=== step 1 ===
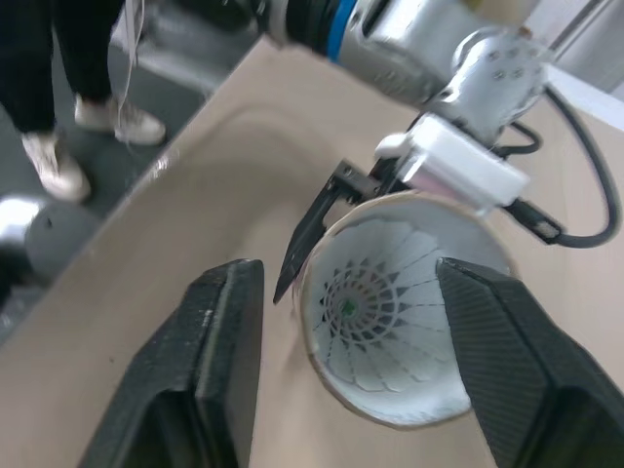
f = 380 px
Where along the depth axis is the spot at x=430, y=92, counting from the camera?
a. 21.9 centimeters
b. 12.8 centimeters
a
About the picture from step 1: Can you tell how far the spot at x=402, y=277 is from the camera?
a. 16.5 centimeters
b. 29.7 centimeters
a
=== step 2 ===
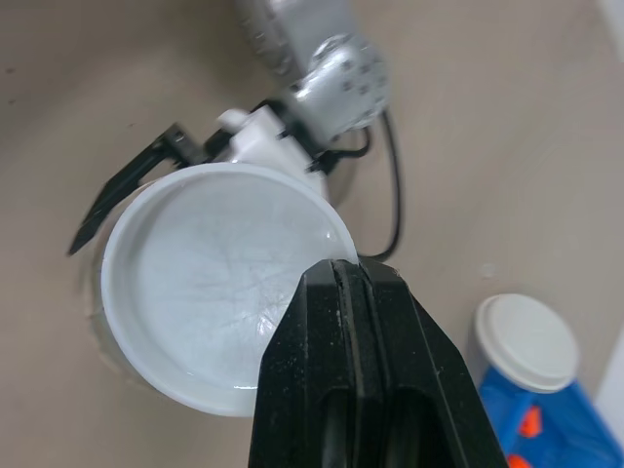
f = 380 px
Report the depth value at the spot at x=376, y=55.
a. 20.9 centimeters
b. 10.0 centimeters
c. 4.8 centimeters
a
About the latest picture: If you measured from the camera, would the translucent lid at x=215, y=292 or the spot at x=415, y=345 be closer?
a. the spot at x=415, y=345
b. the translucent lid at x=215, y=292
a
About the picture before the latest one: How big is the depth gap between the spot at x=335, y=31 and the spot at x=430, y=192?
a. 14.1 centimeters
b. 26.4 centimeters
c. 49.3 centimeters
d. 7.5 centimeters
d
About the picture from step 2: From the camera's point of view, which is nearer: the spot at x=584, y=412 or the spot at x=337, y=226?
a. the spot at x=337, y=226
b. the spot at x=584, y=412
a
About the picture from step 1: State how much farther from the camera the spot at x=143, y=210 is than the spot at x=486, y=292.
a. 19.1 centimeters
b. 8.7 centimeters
a
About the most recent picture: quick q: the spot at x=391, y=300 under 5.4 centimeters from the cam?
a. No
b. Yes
a
